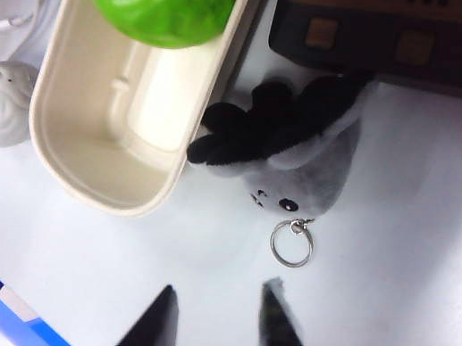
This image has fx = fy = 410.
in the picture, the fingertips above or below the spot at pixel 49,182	below
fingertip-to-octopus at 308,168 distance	8.5 cm
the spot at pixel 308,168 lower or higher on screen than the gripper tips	higher
